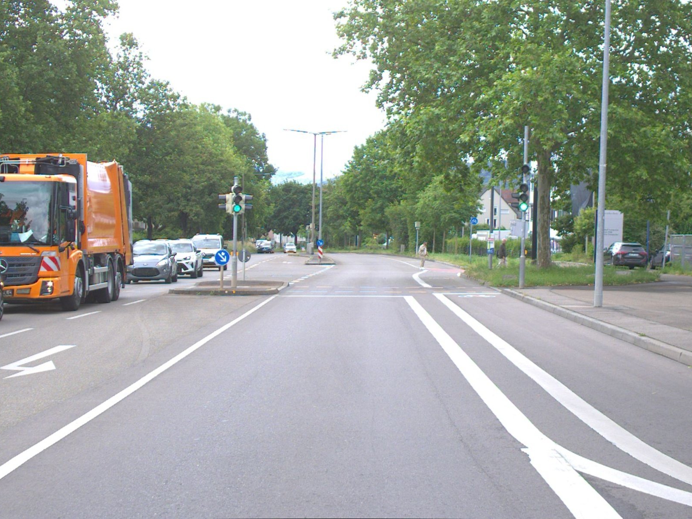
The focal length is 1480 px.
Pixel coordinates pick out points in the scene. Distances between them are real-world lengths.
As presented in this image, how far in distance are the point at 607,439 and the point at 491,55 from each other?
126ft

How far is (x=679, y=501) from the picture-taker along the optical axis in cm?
848

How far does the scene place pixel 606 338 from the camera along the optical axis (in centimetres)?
2198

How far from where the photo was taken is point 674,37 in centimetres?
4897

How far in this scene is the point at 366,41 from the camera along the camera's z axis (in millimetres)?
51821

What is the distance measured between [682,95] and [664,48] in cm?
305

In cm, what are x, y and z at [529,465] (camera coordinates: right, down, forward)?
(121, 135, 977)

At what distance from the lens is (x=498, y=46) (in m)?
49.7

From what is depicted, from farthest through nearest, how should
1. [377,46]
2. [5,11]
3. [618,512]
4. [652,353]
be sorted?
[5,11]
[377,46]
[652,353]
[618,512]

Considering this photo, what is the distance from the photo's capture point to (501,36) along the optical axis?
162ft

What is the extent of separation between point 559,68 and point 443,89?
6.81 meters

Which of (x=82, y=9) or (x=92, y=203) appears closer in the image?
(x=92, y=203)

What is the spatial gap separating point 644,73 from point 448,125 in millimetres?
11473

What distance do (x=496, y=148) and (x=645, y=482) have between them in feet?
128

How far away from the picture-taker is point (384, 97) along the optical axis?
170 feet

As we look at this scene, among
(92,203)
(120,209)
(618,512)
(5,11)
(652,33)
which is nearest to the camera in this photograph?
(618,512)

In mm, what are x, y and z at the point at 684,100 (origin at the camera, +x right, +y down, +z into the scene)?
(11476, -5357, 50372)

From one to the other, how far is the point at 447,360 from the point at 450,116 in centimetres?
3026

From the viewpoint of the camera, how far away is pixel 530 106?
45.3 metres

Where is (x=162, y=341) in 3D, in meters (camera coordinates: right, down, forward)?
(-2.58, 1.14, 20.78)

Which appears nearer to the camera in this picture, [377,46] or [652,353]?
[652,353]

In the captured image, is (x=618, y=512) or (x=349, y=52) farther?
(x=349, y=52)

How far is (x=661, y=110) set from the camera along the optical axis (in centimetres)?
5133
